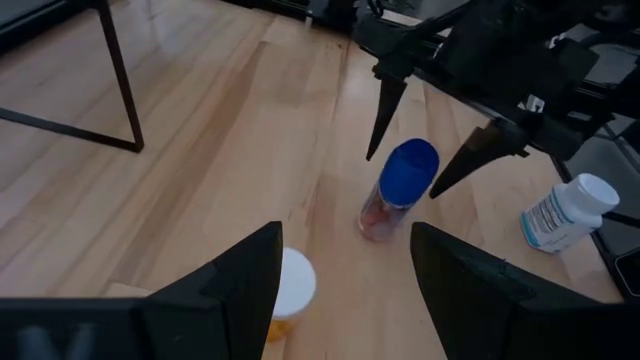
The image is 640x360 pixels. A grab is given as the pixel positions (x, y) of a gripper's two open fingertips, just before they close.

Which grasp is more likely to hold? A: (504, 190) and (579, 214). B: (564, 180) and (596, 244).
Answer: B

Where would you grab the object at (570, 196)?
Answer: [[555, 178], [600, 240]]

